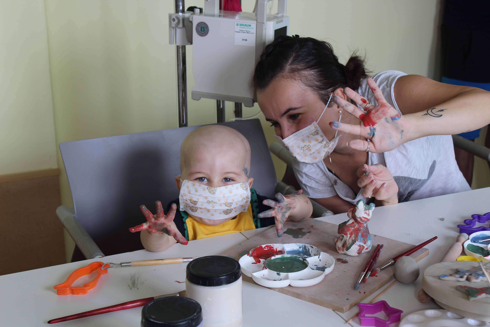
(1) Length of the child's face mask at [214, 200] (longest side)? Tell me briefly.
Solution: Around 14.5cm, longest side.
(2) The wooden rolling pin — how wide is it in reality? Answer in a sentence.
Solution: It's about 2.1cm across.
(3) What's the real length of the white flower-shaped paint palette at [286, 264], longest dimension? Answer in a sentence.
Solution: It comes to about 15.5cm.
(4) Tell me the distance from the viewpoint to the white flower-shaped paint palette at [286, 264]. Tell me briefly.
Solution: 98.4cm from the camera.
